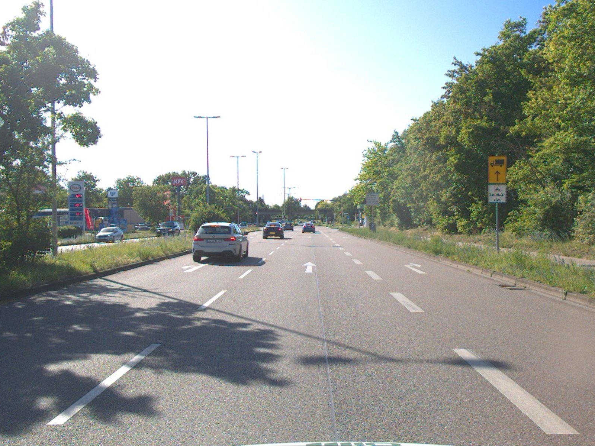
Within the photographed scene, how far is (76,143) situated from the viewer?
16094mm

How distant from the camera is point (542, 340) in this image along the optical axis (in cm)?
787

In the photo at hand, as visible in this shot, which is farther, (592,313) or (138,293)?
(138,293)

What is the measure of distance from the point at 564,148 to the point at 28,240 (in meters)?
20.7

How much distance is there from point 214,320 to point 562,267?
943cm

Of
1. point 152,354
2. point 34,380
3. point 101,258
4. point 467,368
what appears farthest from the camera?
point 101,258

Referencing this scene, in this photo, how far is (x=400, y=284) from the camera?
49.1 feet

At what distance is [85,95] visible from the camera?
15.4m

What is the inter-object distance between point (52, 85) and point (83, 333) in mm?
7306

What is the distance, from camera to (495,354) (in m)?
7.07

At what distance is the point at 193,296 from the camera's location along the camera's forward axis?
41.9ft

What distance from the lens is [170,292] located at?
13.5 m

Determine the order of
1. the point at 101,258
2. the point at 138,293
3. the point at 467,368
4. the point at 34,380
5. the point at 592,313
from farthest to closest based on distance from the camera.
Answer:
the point at 101,258, the point at 138,293, the point at 592,313, the point at 467,368, the point at 34,380

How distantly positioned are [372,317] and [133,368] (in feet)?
14.7

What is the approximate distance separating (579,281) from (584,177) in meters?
12.7

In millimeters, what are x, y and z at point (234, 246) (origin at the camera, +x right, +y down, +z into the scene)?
(-2327, 814, 22163)

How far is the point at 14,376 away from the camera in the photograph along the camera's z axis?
20.5 feet

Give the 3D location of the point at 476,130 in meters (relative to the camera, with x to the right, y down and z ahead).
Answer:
(10.73, -5.30, 35.56)

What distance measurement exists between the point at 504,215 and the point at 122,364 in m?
32.2

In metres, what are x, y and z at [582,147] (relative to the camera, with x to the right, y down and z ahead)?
(11.92, -3.01, 24.64)

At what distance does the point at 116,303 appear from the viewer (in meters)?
11.7

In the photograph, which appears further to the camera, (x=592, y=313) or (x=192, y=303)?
(x=192, y=303)

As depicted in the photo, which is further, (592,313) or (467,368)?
(592,313)
